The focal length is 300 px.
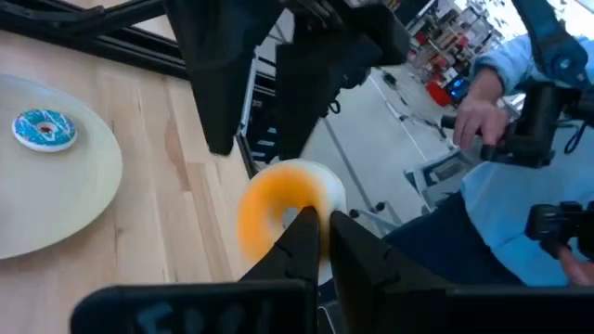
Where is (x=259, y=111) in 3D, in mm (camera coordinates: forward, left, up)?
(633, 84, 121)

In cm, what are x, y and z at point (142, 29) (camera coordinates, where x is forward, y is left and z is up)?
(47.9, 25.2, 22.6)

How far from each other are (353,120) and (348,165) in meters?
0.793

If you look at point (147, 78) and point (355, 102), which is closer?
point (147, 78)

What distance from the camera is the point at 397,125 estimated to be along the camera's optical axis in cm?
386.8

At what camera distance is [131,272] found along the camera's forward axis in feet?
0.945

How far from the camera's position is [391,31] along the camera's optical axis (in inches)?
7.00

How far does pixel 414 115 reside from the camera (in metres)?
4.118

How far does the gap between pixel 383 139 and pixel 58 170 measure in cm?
324.7

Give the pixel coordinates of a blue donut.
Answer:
(45, 131)

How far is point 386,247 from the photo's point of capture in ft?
0.245

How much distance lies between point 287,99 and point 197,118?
0.343 metres

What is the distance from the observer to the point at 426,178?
201.7cm

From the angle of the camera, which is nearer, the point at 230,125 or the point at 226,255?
the point at 230,125

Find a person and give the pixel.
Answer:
[501, 186]

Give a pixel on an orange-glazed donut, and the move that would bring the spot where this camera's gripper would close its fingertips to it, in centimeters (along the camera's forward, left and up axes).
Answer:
(279, 209), offset (0.7, 1.8, 0.4)

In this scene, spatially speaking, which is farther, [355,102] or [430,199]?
[355,102]

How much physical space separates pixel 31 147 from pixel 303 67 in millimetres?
292

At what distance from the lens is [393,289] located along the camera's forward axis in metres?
0.056

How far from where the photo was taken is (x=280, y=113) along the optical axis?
0.554 feet
